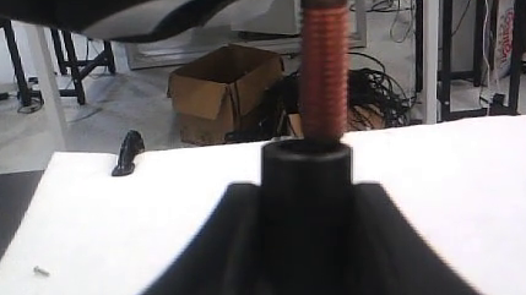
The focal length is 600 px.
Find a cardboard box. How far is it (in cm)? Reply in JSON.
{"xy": [215, 92], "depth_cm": 199.8}
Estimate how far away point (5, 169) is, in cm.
210.3
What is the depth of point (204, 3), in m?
0.158
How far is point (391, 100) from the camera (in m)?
2.016
